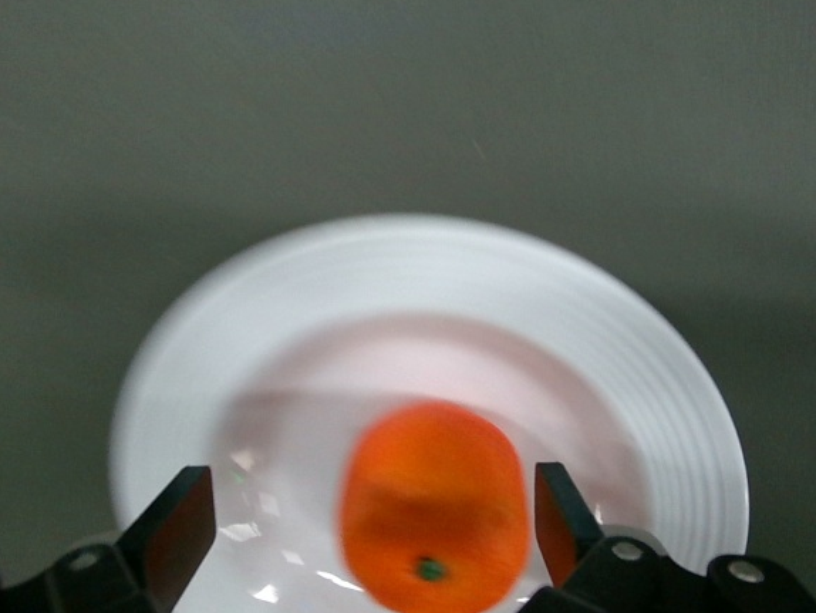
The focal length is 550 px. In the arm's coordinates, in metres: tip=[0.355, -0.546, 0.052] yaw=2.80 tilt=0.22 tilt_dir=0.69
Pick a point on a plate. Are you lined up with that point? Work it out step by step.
Plate: at (636, 370)
Spot straight below the gripper: (383, 471)
Error right in the image: about 0.082 m
Error up in the image: about 0.028 m
Image right, in the arm's axes = (cos(yaw), sin(yaw)) = (cos(2.80), sin(2.80)) = (-0.942, 0.335)
Image up, in the arm's axes = (-sin(yaw), cos(yaw)) = (-0.335, -0.942)
Move = error right * image right + error up * image up = 0.082 * (-0.942, 0.335) + 0.028 * (-0.335, -0.942) = (-0.087, 0.001) m
New position = tip + move = (0.355, -0.546) + (-0.087, 0.001) = (0.268, -0.545) m
Distance to move = sqrt((-0.087)^2 + 0.001^2) = 0.087 m
Lined up (within 0.02 m)? 0.087 >= 0.02, so no
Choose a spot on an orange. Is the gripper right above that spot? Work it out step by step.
Orange: at (435, 512)
Spot straight below the gripper: (383, 471)
Error right in the image: about 0.017 m
Error up in the image: about -0.008 m
Image right, in the arm's axes = (cos(yaw), sin(yaw)) = (cos(2.80), sin(2.80)) = (-0.942, 0.335)
Image up, in the arm's axes = (-sin(yaw), cos(yaw)) = (-0.335, -0.942)
Move = error right * image right + error up * image up = 0.017 * (-0.942, 0.335) + (-0.008) * (-0.335, -0.942) = (-0.013, 0.013) m
New position = tip + move = (0.355, -0.546) + (-0.013, 0.013) = (0.342, -0.533) m
Distance to move = sqrt((-0.013)^2 + 0.013^2) = 0.018 m
Lined up (within 0.02 m)? 0.018 < 0.02, so yes
